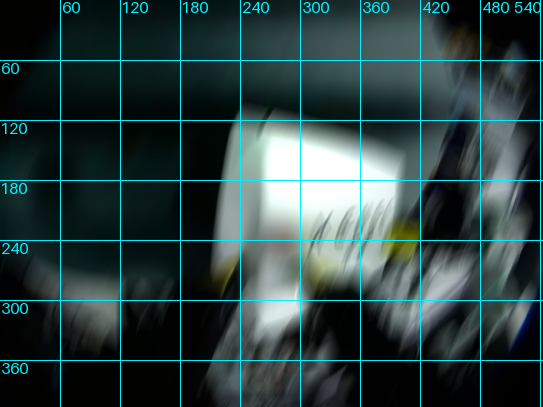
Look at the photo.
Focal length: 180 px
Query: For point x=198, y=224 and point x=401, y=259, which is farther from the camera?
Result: Point x=401, y=259
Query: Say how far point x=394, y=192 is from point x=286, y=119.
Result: 14.5 centimeters
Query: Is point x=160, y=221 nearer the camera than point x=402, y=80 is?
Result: Yes
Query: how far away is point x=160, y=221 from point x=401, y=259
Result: 180.7 centimeters
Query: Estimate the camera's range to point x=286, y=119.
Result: 13.1 centimeters
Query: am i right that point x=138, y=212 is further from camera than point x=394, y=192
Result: No
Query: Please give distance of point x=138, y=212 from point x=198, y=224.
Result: 5.4 centimeters
